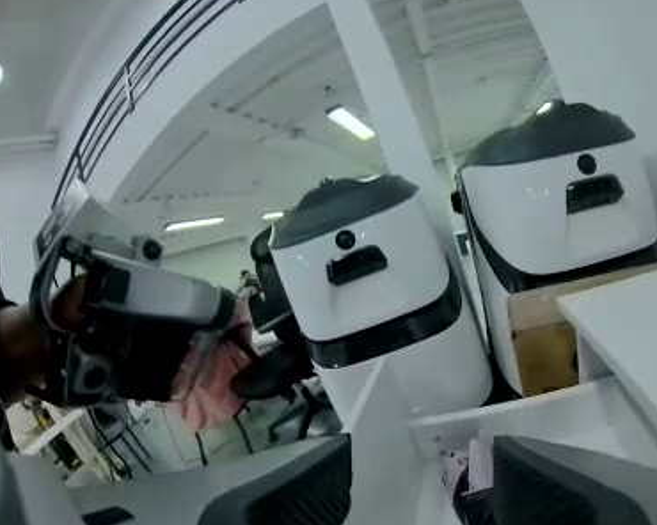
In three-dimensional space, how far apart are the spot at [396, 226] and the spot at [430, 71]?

~305.2 cm

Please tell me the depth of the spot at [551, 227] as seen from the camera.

~51.0 cm

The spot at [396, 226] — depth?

~73.6 cm

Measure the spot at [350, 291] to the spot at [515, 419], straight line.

~56.6 cm

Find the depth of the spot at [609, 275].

~34.2 cm

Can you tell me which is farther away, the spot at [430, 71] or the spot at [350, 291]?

The spot at [430, 71]

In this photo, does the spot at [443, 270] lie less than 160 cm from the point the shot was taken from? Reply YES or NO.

YES

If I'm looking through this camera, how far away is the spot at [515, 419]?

~25.8 cm

